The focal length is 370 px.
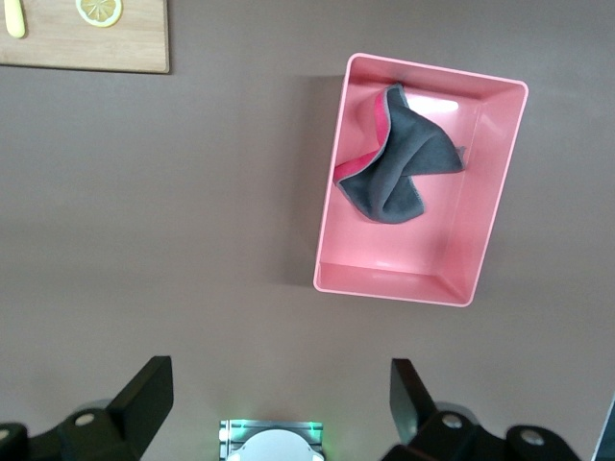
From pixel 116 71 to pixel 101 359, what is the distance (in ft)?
1.585

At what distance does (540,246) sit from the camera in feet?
2.114

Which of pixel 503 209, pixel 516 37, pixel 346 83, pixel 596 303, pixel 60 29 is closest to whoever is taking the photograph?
pixel 346 83

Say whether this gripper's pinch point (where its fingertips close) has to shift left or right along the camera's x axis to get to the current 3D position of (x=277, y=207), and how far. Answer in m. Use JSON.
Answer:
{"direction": "left", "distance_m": 0.042}

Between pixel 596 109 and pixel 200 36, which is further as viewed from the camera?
pixel 596 109

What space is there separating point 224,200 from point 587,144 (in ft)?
1.968

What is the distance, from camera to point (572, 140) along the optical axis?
0.602 m

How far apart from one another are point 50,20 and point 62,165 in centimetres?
20.0

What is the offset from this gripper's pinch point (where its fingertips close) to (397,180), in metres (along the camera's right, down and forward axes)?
(0.142, -0.138, 0.396)

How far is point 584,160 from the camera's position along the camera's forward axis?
611mm

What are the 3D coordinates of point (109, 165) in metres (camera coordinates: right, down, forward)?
(-0.311, -0.103, 0.573)

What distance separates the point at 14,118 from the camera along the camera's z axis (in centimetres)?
54.8

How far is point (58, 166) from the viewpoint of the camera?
56.8 cm

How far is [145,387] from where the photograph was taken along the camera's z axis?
0.125m

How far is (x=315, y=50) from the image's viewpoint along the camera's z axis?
0.550m

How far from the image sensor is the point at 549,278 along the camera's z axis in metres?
0.660

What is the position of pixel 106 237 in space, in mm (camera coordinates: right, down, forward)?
(-331, 9, 600)

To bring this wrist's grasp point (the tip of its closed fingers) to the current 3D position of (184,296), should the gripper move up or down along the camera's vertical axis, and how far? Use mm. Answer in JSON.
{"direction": "down", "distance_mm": 50}

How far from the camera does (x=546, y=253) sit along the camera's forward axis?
64.8 centimetres

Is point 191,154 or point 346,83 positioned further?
point 191,154

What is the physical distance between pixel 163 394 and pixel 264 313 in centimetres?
51.3

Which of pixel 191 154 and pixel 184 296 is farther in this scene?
pixel 184 296

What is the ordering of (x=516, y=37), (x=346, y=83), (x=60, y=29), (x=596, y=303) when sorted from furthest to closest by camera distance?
(x=596, y=303) > (x=516, y=37) > (x=60, y=29) > (x=346, y=83)

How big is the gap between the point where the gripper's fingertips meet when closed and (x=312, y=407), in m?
0.605

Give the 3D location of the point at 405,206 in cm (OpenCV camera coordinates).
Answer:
(15.1, -4.1, 59.1)

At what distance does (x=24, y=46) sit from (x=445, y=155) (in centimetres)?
62.4

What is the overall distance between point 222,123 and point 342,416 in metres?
0.575
